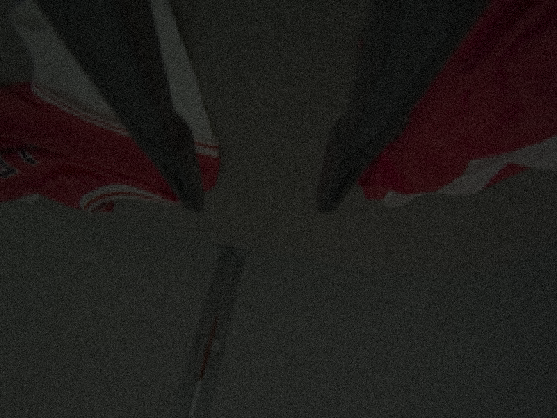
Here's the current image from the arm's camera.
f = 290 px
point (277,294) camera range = 74 cm
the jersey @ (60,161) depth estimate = 27 cm
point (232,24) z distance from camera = 18 cm
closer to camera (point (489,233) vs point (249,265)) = point (489,233)
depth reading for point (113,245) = 81 cm
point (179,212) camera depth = 38 cm
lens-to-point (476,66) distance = 14 cm
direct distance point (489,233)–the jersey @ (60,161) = 47 cm
